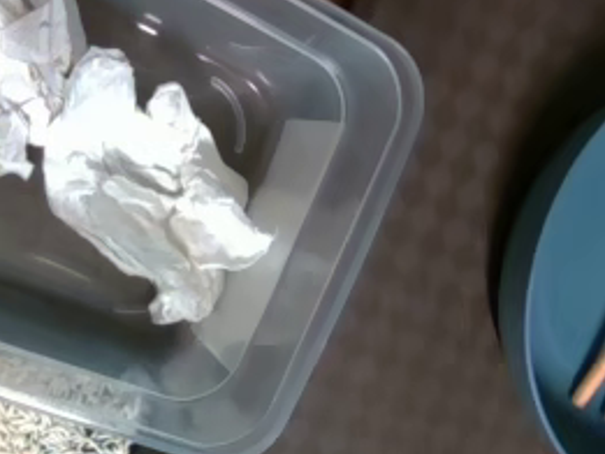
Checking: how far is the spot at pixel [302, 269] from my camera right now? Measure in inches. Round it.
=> 9 inches.
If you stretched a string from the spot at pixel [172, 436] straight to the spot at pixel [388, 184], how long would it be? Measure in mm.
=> 95 millimeters.
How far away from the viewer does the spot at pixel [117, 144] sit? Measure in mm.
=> 252 millimeters.
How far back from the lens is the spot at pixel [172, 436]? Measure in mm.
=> 207 millimeters.
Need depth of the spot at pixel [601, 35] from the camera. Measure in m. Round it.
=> 0.36 meters.
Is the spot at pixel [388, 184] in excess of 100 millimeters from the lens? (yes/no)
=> Yes.
